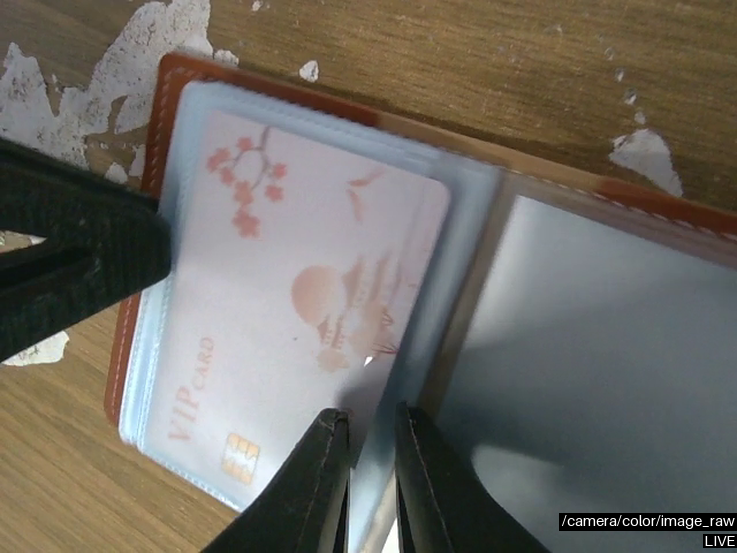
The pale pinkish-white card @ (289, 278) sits 0.093 meters from the camera.
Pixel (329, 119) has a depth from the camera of 0.088 meters.
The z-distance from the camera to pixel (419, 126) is 0.089 meters.
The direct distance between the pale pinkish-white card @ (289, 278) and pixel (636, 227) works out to 0.064 meters.
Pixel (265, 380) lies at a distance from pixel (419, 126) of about 0.063 meters.
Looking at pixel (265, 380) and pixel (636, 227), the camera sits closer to pixel (636, 227).
